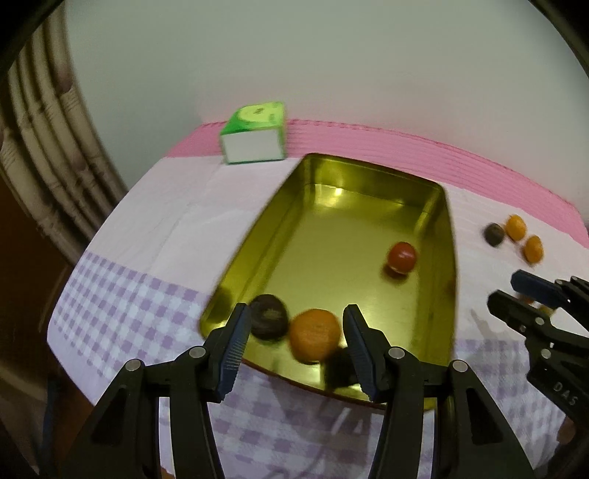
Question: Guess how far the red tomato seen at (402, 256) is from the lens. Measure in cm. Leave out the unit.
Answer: 19.2

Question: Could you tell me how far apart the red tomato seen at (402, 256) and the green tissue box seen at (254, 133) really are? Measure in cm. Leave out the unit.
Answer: 26.2

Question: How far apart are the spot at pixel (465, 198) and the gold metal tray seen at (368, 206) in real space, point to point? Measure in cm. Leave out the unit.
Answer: 17.9

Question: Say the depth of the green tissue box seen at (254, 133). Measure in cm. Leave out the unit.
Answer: 30.0

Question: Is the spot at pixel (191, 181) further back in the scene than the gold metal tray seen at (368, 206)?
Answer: Yes.

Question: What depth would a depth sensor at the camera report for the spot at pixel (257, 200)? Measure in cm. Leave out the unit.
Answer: 28.5

